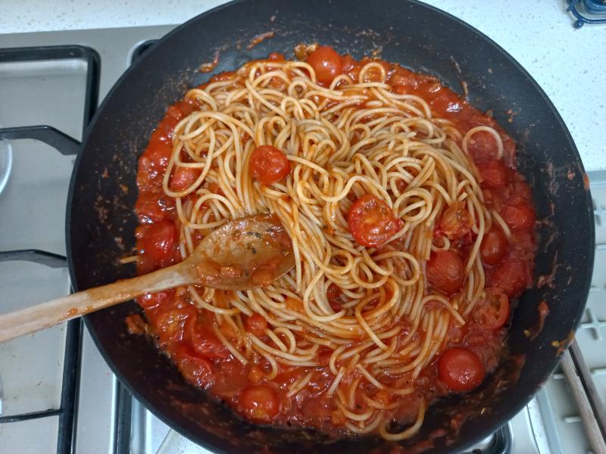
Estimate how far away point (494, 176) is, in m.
0.290
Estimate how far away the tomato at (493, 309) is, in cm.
27.0
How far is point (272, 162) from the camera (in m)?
0.272
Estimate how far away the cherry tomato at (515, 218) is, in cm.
29.0
